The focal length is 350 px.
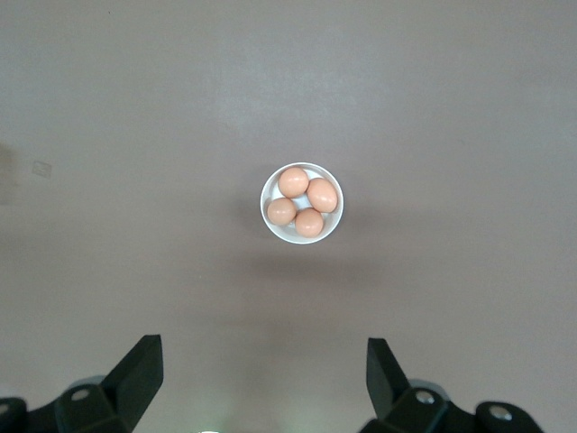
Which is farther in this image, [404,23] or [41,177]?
[41,177]

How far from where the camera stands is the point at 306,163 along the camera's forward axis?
50.4 centimetres

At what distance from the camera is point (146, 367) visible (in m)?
0.134

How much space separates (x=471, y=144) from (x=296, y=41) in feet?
0.994

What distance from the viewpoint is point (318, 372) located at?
0.615 metres

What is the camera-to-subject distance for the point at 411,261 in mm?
566

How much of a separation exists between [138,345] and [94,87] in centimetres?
51.7

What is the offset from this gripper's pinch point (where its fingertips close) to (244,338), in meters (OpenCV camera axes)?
(-0.069, 0.150, 0.442)

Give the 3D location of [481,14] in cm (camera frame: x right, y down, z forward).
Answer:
(27.0, -28.6, 48.7)

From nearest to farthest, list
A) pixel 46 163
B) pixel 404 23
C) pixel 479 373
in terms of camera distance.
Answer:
pixel 404 23
pixel 46 163
pixel 479 373

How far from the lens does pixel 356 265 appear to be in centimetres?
57.1

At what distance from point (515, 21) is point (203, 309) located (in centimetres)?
64.7

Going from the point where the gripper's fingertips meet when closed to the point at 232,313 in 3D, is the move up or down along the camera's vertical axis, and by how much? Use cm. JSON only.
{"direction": "down", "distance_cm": 10.4}

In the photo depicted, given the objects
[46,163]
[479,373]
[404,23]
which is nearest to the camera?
[404,23]

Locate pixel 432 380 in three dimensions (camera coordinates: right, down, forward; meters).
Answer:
(0.250, 0.286, 0.611)

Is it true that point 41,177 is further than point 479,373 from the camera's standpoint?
No

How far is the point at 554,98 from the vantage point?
0.508 metres

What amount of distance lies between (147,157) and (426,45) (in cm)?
45.0

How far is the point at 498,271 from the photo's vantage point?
0.566 meters

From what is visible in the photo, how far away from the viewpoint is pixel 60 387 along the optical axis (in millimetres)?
637

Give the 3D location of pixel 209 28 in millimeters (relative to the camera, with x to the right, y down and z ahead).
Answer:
(-118, -275, 502)

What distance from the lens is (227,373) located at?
621mm

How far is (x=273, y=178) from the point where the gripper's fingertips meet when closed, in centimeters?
36.5

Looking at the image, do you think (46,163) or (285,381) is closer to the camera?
(46,163)

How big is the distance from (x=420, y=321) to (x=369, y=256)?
147 millimetres

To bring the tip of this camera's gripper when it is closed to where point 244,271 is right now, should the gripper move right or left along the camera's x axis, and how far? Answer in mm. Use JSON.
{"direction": "left", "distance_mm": 65}

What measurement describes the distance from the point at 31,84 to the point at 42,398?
554mm
